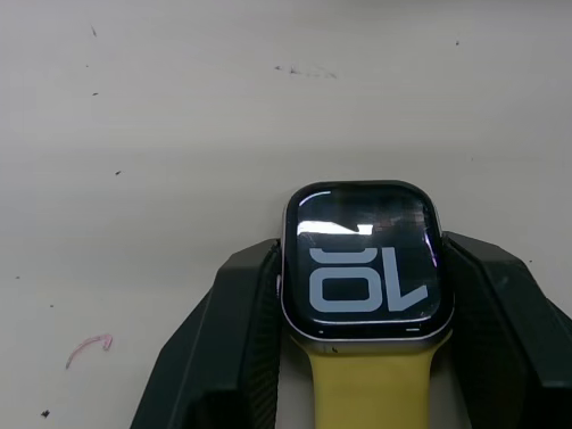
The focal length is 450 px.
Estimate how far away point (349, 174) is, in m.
0.127
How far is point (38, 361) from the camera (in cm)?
10.8
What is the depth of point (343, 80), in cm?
14.6
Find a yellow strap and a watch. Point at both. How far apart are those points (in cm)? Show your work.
Yellow strap: at (371, 397), depth ≈ 8.2 cm
Watch: at (366, 293), depth ≈ 8.7 cm
Offset across the image ≈ 1.8 cm
Depth offset = 8.7 − 8.2 = 0.5 cm
Distance = √(offset across the image² + depth offset²) = √(1.8² + 0.5²) = 1.9 cm
